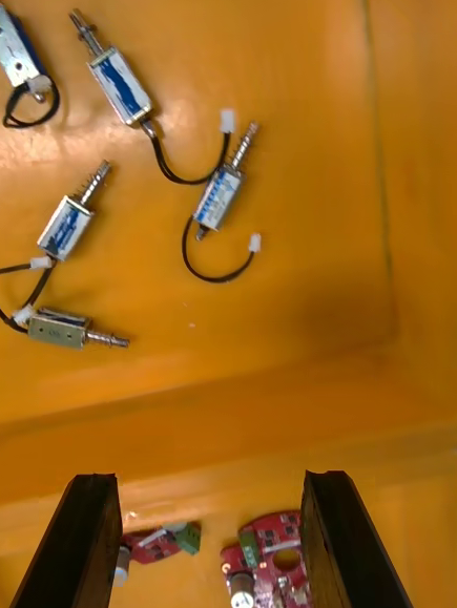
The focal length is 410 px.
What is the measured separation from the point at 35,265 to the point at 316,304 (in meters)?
0.152

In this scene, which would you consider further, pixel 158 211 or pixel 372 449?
pixel 158 211

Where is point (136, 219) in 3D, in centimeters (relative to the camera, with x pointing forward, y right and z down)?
(21.0, -4.8, -4.3)

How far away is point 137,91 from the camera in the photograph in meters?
0.175

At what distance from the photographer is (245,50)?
184 millimetres

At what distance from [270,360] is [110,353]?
0.092m

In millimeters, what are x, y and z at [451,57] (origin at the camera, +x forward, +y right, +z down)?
(138, 75, -83)

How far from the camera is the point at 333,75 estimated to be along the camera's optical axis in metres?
0.189

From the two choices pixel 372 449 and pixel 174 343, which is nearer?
pixel 372 449

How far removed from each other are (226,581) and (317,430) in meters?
0.173

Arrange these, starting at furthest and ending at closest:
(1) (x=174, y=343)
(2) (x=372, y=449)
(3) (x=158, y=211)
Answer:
(1) (x=174, y=343)
(3) (x=158, y=211)
(2) (x=372, y=449)

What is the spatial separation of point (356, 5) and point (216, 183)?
9.9 centimetres

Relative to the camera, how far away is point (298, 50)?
18.5cm

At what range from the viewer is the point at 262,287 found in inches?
8.89

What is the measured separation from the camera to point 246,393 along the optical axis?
233 millimetres

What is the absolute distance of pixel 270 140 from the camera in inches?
7.81

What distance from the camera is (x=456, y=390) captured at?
18.5 cm

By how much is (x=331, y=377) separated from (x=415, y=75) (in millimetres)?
148

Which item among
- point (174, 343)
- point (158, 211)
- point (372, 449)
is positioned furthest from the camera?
point (174, 343)

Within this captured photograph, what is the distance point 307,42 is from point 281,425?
0.180 meters

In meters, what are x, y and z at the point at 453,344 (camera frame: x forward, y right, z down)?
(0.180, 0.096, 0.017)

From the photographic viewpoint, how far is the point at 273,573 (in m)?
0.291

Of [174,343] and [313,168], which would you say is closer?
[313,168]
